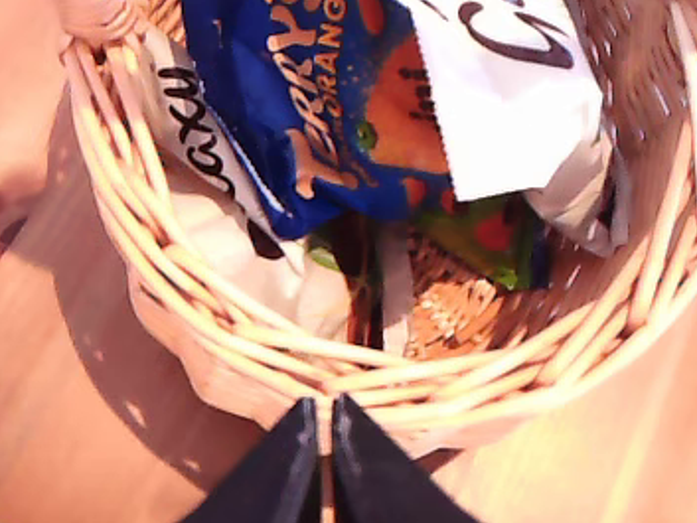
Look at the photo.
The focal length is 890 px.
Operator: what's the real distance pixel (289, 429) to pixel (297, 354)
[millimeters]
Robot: 102 millimeters
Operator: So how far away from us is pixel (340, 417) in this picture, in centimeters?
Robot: 12.4 centimeters
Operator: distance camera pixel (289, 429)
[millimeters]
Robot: 118 millimeters
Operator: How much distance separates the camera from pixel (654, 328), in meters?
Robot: 0.230 meters
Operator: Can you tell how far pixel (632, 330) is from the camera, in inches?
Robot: 9.5 inches
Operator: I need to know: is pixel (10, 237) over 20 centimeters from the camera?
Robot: yes
